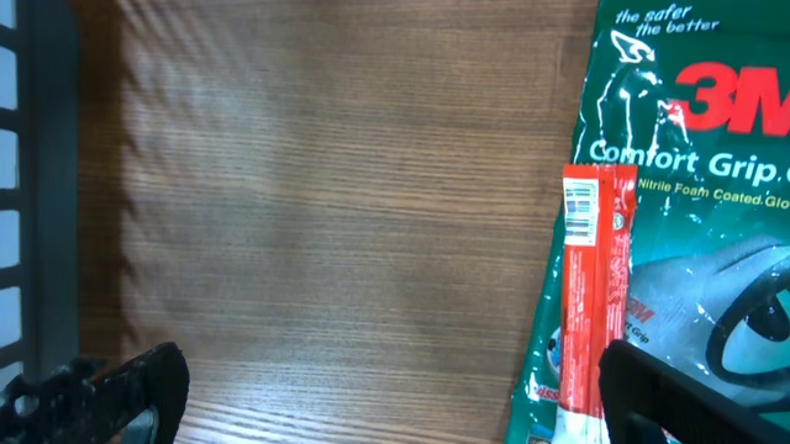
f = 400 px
**Question:** In the direction the gripper is pointing, how far off is the red stick packet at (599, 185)? Reply in plain English.
**Answer:** About 0.108 m, forward only.

**Question:** What vertical jog, in the gripper's own frame, puts the fingertips in line with the red stick packet? Reply in plain English.
**Answer:** Nudge it 0.005 m up.

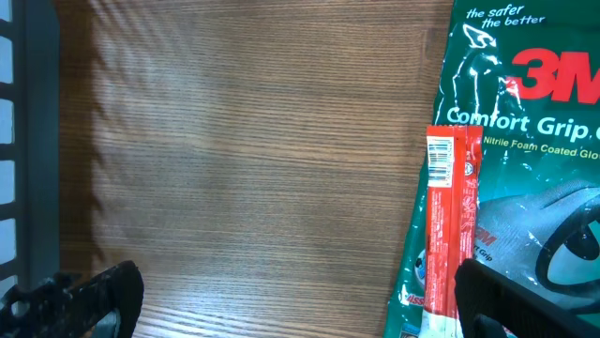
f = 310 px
**Question:** In the direction the gripper is pointing, how far off is the red stick pack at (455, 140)? Reply in plain English.
**Answer:** About 0.109 m, forward only.

**Question:** What vertical jog, in the gripper's own frame, puts the fingertips in line with the red stick pack? Reply in plain English.
**Answer:** Nudge it 0.005 m up.

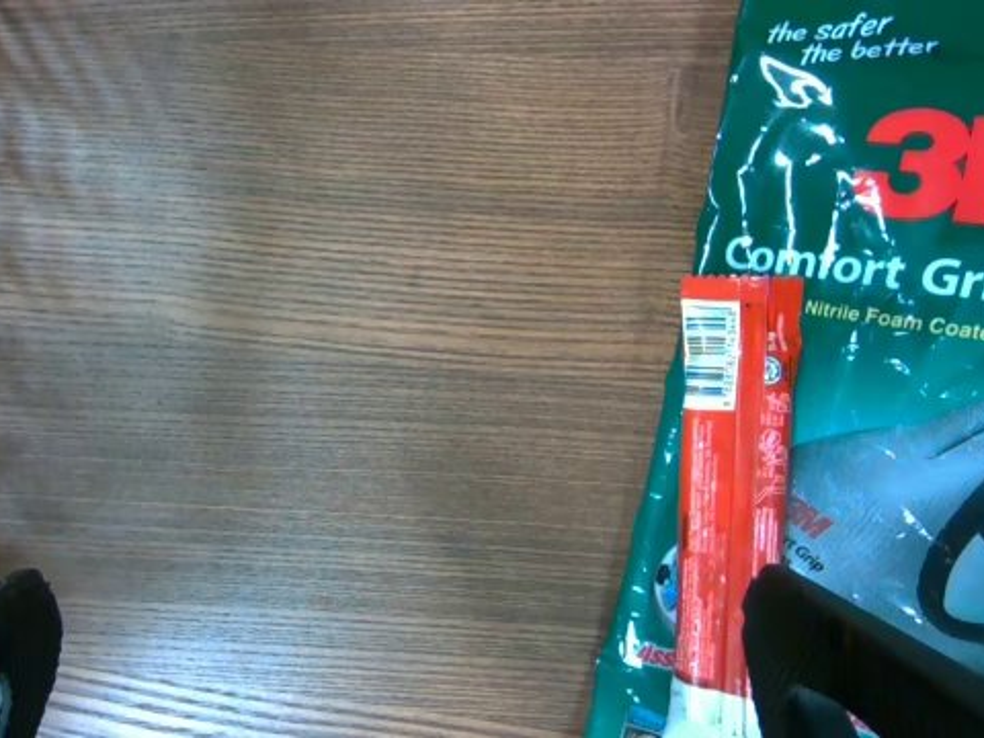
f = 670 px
**Question:** In the direction the gripper is pointing, how far off is the packet at (884, 177)? Reply in plain English.
**Answer:** About 0.115 m, forward only.

**Question:** What vertical jog, in the gripper's own frame, puts the fingertips in line with the packet at (884, 177)? Reply in plain English.
**Answer:** Nudge it 0.040 m up.

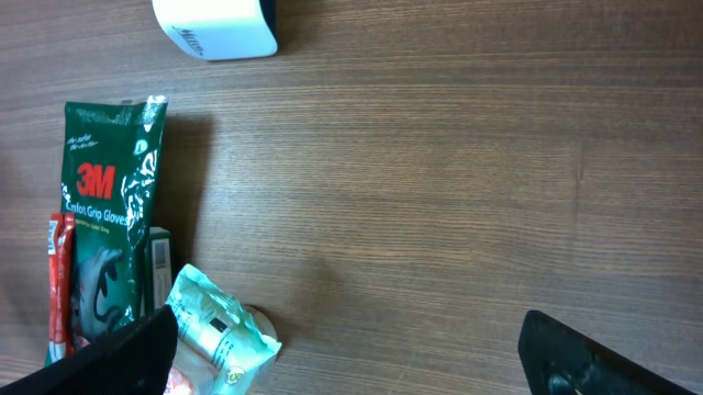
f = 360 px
**Question:** In the direction the gripper is pointing, how far off is the packet at (113, 132)? Reply in plain English.
**Answer:** About 0.244 m, forward only.

